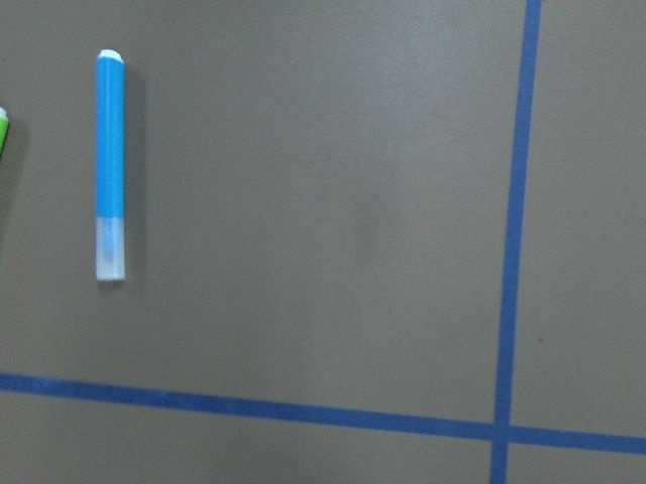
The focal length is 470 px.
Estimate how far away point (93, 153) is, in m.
0.261
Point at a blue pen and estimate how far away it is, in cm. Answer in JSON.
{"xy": [111, 68], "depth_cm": 26.2}
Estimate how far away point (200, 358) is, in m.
0.248
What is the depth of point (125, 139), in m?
0.262
